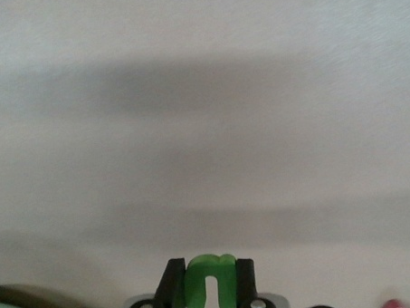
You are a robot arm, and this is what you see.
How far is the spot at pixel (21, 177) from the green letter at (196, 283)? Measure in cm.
15
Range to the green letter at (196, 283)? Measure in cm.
15
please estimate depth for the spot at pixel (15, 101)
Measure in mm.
226
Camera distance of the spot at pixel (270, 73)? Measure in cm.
19
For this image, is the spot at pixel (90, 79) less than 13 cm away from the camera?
No
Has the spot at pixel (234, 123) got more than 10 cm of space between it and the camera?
Yes
